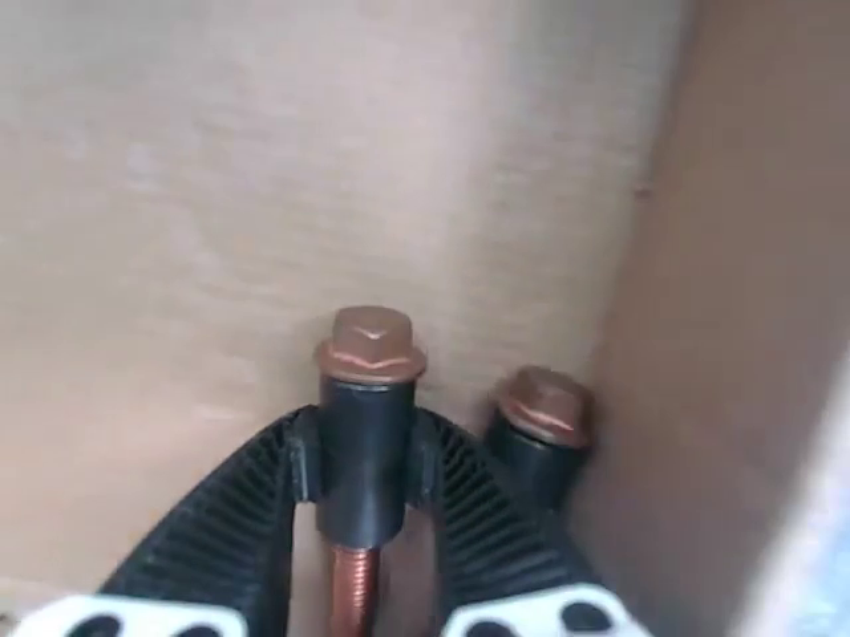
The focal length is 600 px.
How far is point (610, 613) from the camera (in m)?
0.077
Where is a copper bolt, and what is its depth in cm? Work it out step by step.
Position in the image: (545, 404)
Edge pixels: (500, 390), (584, 418)
Apparent size = √((584 − 500)² + (418 − 390)²) = 89 px
True size ≈ 1.8 cm
Distance from the camera = focal length × true size ÷ apparent size = 600 × 1.8 ÷ 89 = 12.1 cm
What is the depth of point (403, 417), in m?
0.112
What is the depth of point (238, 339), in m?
0.131
